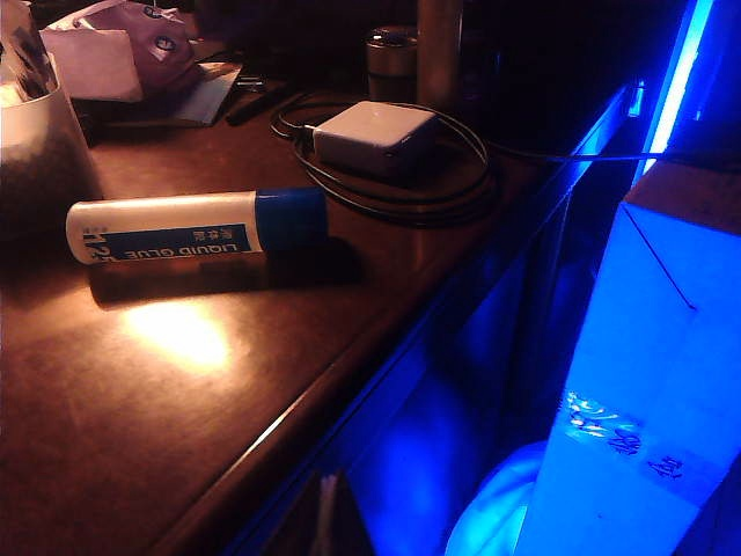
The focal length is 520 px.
**How far must you still advance to be level with the white power adapter located at [376, 136], in centimeters? Just the number.**
34.4

